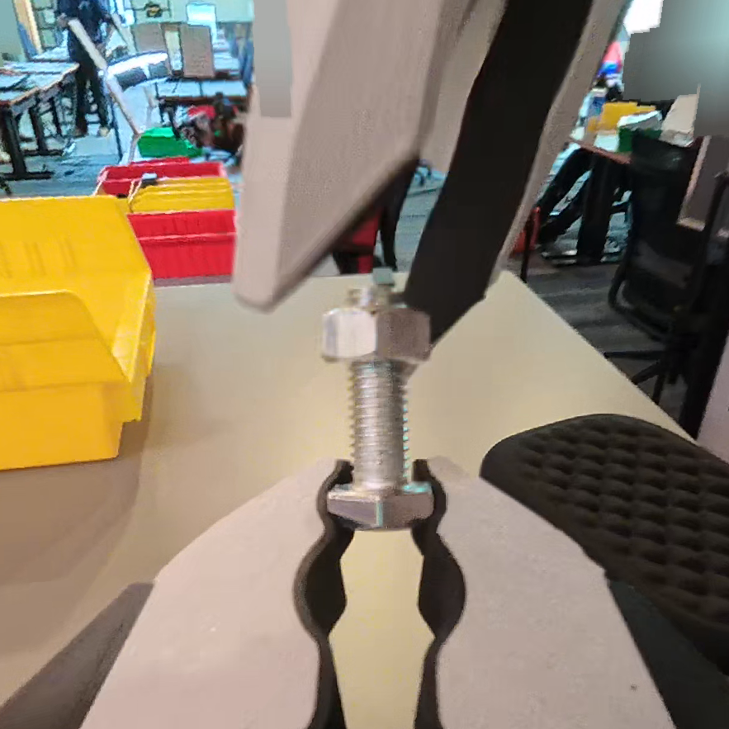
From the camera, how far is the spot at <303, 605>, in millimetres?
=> Close to 86 mm.
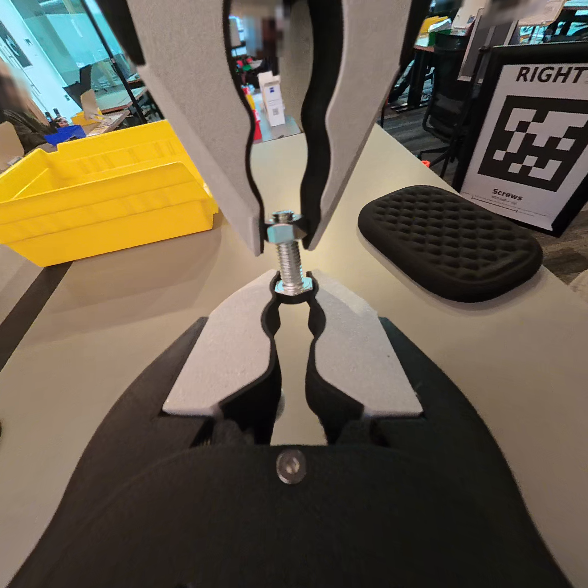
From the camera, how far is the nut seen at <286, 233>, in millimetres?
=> Close to 92 mm.
